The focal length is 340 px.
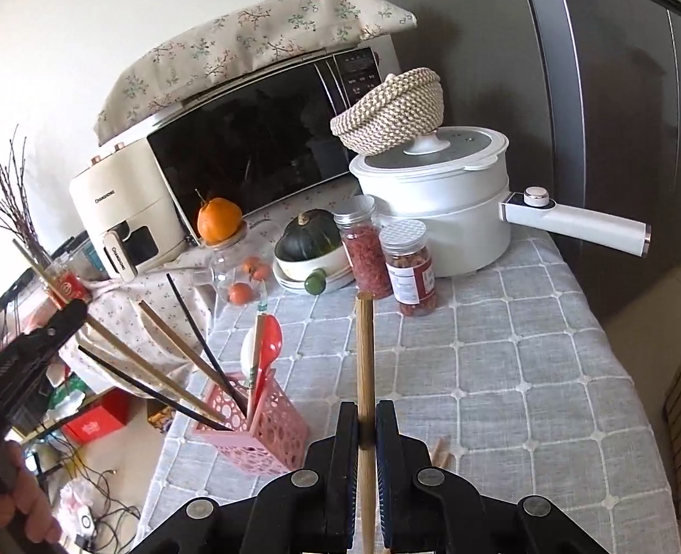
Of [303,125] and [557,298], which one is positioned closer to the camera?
[557,298]

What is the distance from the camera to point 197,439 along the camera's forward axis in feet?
1.27

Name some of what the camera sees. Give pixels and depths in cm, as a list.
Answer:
- dark squash (306, 246): 53.0 cm
- white pot (438, 212): 41.0 cm
- grey checked tablecloth (505, 378): 32.2 cm
- pink basket (256, 434): 26.0 cm
- red spoon (270, 340): 28.5 cm

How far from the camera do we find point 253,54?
1.603 feet

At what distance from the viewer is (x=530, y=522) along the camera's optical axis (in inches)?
1.85

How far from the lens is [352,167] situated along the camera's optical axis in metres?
0.48

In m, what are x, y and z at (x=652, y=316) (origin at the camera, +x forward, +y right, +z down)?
(0.588, 0.782, 0.065)

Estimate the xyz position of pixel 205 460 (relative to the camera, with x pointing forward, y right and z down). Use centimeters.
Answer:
(35.7, -17.4, 22.0)

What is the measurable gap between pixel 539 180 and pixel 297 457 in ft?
1.91

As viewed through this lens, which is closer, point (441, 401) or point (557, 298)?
point (441, 401)

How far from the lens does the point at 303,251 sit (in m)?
0.53

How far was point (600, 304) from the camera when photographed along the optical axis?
585 millimetres

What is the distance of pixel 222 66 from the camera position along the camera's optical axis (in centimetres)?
47.6

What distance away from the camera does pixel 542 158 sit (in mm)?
493

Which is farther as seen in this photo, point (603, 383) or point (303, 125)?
point (303, 125)

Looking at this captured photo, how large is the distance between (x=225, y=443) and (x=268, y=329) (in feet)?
0.39

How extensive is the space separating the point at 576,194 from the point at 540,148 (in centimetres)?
10.3

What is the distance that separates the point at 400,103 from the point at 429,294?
252 millimetres
